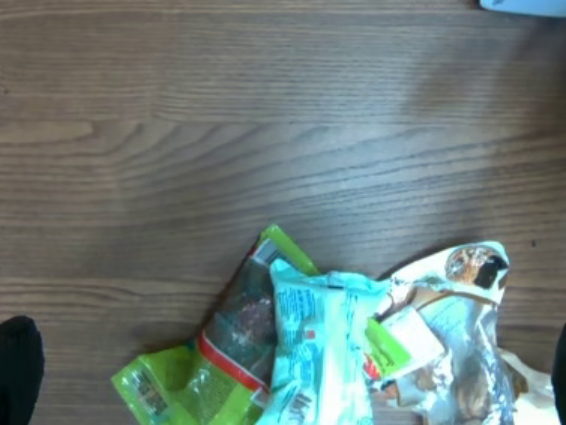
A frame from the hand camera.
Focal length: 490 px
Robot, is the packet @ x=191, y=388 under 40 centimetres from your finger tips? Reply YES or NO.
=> YES
